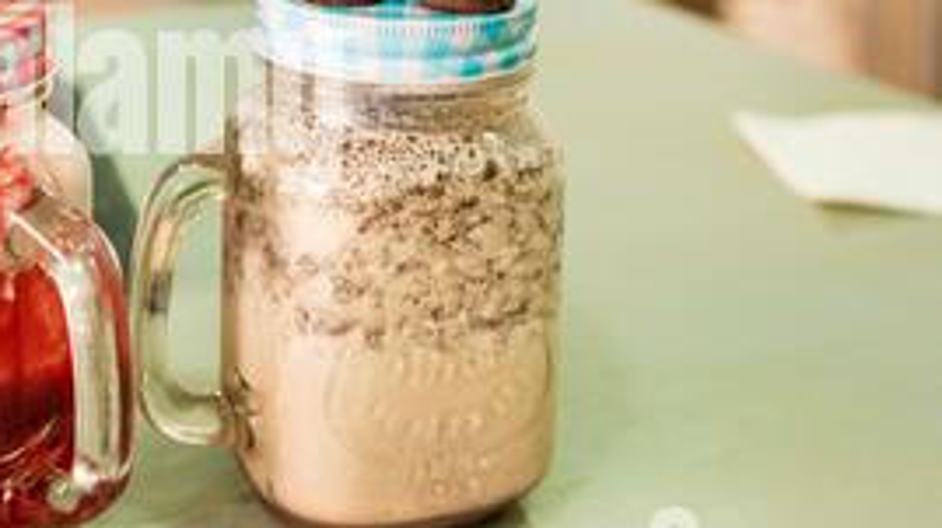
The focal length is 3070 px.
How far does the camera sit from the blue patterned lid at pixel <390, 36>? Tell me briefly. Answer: 73.9 centimetres, roughly.
